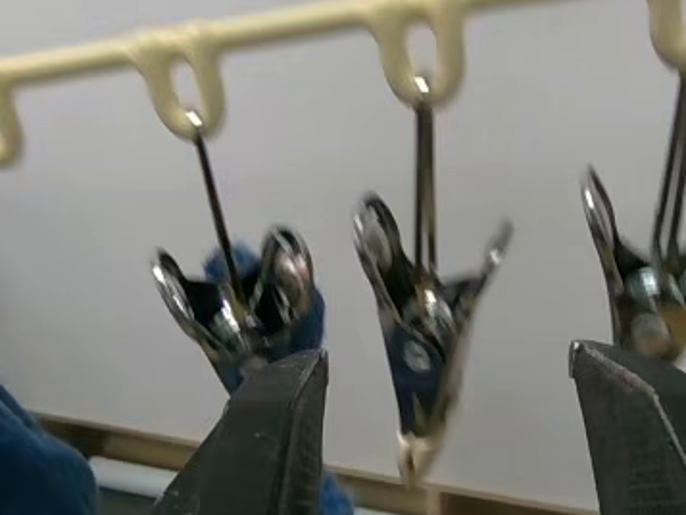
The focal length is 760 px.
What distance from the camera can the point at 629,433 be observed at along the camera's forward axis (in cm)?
8.3

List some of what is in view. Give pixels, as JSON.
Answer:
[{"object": "empty metal clip", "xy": [423, 312]}]

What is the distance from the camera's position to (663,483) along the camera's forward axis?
73mm

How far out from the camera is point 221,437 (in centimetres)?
7.7

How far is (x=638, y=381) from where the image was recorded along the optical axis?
3.18 inches

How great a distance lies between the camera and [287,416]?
7.9cm

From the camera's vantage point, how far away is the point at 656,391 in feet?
0.252
